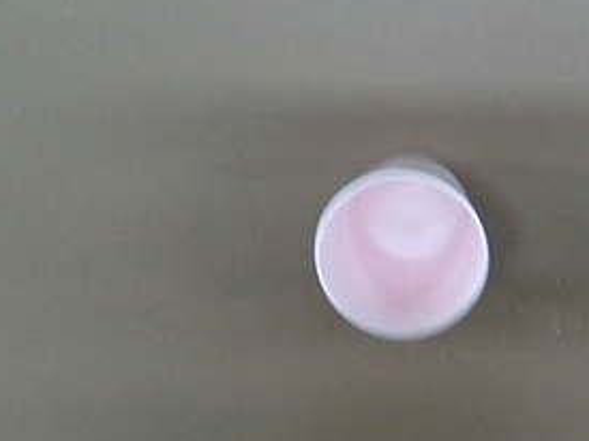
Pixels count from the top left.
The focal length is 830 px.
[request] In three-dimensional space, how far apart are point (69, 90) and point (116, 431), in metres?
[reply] ~0.199 metres
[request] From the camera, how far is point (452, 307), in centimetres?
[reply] ~37.9 centimetres
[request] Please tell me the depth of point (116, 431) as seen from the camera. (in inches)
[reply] ~20.1 inches
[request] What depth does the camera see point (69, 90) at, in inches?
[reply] ~17.9 inches
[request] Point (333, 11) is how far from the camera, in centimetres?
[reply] ~41.8 centimetres
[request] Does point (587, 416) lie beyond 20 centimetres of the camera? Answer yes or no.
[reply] yes
